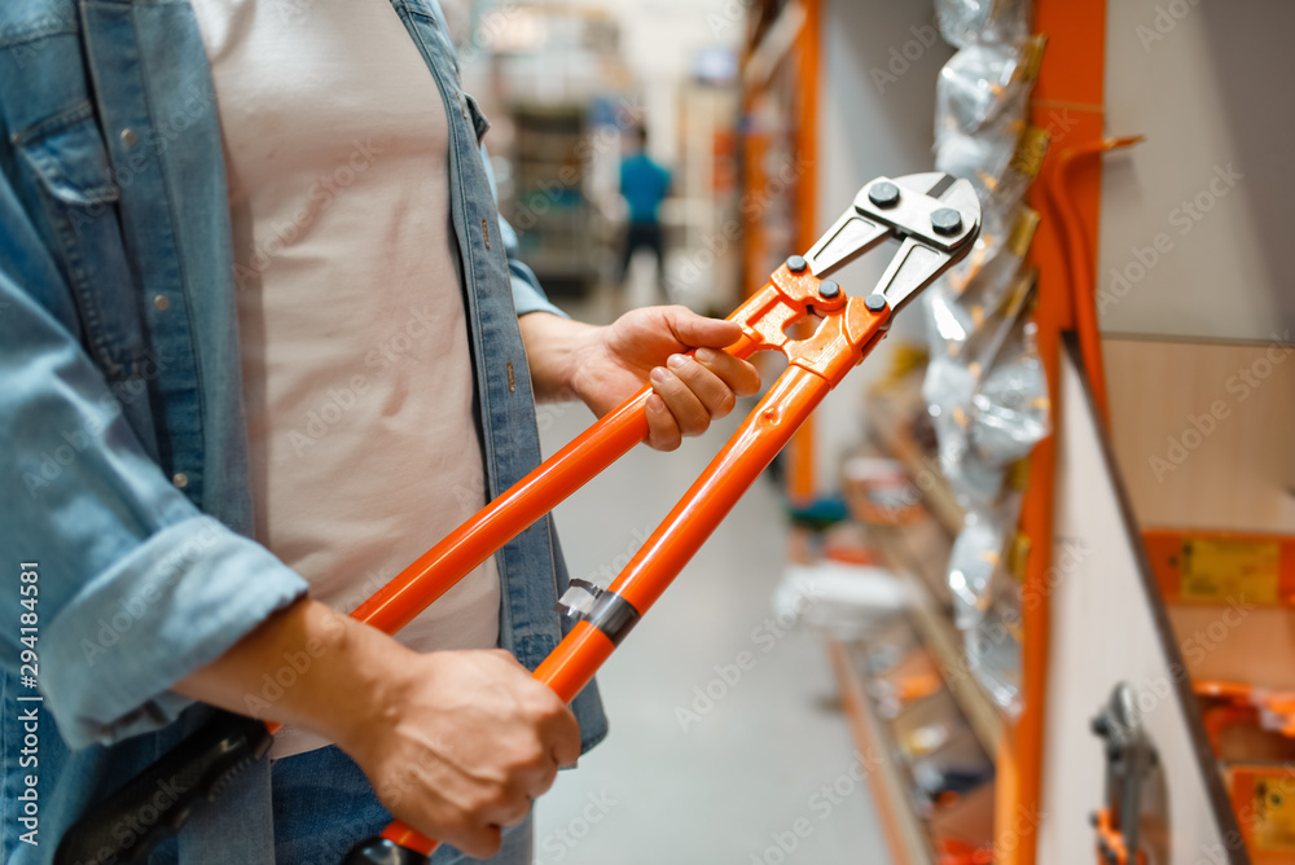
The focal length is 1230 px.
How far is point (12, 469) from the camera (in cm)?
64.2
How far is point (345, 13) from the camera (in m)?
0.790
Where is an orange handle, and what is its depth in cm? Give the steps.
Pixel: (697, 514)
Endpoints: (409, 848), (879, 312)
Span in pixels = sqrt((879 - 409)^2 + (848 - 312)^2) = 713 px
True span: about 47.0 cm
Depth = focal length * true span / span in pixels = 1230 * 47.0 / 713 = 81.1 cm
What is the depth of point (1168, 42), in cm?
111.6
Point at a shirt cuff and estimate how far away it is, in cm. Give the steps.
Pixel: (157, 628)
Endpoints: (51, 711), (258, 545)
Span in pixels = sqrt((258 - 51)^2 + (711 - 545)^2) = 265 px
True span: about 14.0 cm
Depth = focal length * true span / span in pixels = 1230 * 14.0 / 265 = 65.0 cm
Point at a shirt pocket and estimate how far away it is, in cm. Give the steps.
Pixel: (87, 235)
Endpoints: (56, 115), (126, 377)
Span in pixels = sqrt((126 - 56)^2 + (377 - 115)^2) = 271 px
True span: about 15.3 cm
Depth = focal length * true span / span in pixels = 1230 * 15.3 / 271 = 69.4 cm
